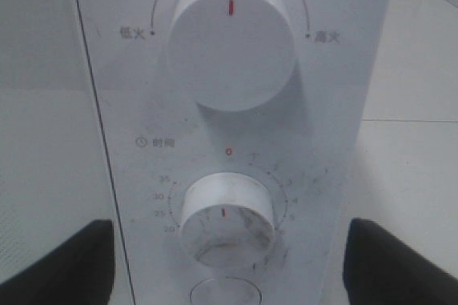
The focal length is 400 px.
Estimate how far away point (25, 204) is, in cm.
16.8
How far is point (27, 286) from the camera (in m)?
0.080
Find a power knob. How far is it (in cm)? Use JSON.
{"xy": [231, 39], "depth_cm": 10.9}
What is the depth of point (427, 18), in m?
0.754
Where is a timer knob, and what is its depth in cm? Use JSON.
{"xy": [230, 219], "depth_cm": 14.7}
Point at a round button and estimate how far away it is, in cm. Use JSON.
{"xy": [225, 297], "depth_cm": 20.1}
